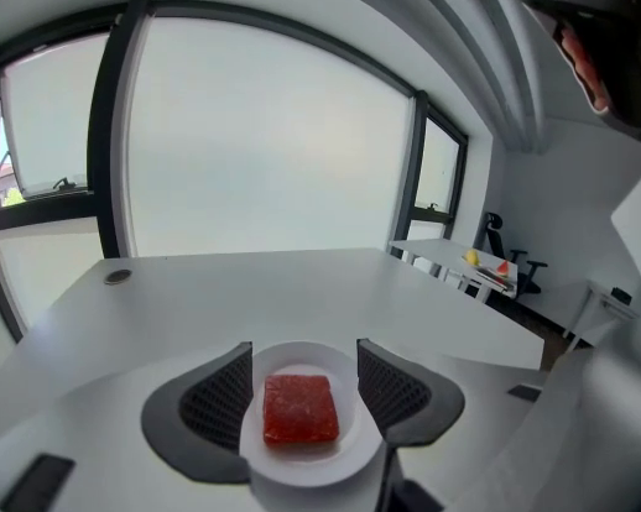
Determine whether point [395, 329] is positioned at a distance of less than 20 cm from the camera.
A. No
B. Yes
A.
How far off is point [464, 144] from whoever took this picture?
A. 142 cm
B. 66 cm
A.
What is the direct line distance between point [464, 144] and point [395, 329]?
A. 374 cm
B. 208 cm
B.
